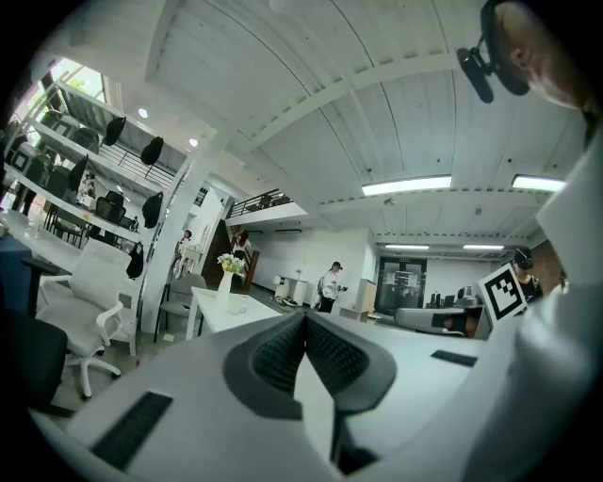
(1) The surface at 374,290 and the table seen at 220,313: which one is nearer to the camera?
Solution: the table seen at 220,313
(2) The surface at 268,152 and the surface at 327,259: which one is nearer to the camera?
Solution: the surface at 268,152
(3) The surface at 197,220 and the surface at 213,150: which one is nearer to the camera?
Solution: the surface at 213,150
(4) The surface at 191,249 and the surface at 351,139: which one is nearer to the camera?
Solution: the surface at 351,139
